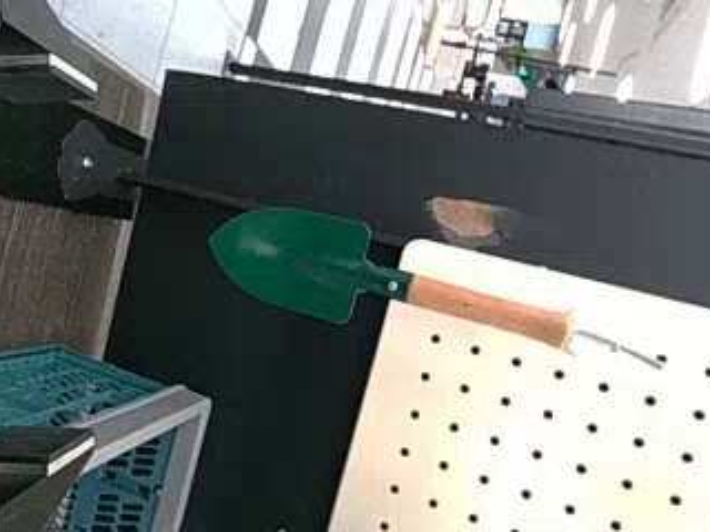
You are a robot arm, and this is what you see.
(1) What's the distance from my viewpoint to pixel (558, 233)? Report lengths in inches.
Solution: Around 14.8 inches.
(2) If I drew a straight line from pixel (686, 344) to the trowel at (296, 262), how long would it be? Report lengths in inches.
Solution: Around 10.5 inches.
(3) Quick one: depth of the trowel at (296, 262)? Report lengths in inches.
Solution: Around 12.0 inches.
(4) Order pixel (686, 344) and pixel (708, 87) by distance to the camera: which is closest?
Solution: Pixel (686, 344).
